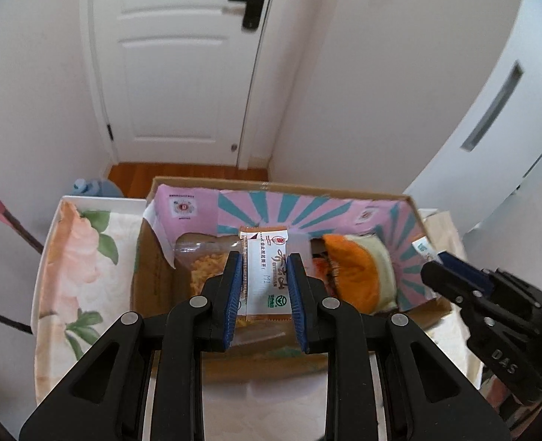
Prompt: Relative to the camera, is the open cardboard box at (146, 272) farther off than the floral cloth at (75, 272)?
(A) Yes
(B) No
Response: (B) No

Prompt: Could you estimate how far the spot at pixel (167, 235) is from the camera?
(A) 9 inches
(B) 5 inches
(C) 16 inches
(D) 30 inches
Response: (A) 9 inches

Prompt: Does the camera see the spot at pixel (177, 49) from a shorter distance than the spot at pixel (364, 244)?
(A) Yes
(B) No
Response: (B) No

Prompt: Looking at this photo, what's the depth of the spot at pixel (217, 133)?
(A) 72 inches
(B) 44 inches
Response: (B) 44 inches

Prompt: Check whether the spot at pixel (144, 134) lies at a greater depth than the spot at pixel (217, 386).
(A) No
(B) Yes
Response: (B) Yes

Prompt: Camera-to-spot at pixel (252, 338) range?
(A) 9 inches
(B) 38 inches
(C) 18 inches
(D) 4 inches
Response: (A) 9 inches

